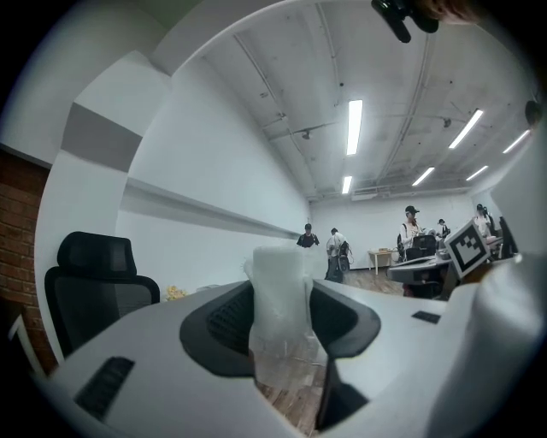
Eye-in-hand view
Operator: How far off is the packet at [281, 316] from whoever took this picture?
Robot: Approx. 91mm
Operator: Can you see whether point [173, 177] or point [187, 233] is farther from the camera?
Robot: Point [187, 233]
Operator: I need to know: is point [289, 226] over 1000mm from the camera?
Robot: Yep
